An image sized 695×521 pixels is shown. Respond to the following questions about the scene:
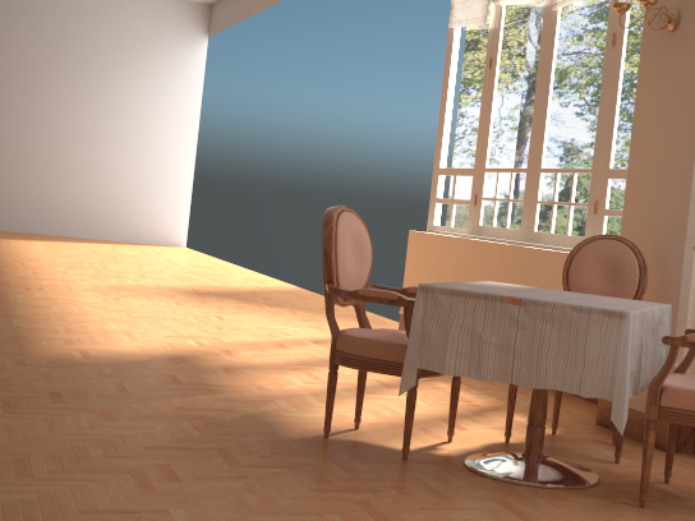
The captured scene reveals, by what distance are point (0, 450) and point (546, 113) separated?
4.50 meters

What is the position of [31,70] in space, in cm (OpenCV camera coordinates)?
(-488, -294, 1776)

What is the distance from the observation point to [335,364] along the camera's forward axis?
4.52 metres

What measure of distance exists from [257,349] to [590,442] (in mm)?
2606

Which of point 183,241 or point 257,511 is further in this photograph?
point 183,241

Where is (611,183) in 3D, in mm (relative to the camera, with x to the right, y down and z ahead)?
(1533, -449, 6498)

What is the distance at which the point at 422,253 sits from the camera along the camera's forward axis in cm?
867

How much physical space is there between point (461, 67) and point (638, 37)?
2.44 metres

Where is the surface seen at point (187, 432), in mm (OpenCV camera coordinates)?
(-613, 658, 4417)

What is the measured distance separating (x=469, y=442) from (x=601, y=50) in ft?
9.86

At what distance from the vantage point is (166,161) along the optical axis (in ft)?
60.8

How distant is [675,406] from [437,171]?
206 inches

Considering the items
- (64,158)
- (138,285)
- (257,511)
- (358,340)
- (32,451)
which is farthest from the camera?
(64,158)

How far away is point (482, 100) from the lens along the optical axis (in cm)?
823

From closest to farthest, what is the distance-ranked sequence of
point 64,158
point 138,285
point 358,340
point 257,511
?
point 257,511 → point 358,340 → point 138,285 → point 64,158

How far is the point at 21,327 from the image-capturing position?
6.94 m

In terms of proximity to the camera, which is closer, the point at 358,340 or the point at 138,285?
the point at 358,340

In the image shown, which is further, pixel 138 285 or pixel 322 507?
pixel 138 285

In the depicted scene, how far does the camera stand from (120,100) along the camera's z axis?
1824 centimetres

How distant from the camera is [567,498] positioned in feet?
12.9

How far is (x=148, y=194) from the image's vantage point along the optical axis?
60.7 feet

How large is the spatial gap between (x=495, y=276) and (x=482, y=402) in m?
1.78

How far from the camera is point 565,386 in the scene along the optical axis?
12.6ft
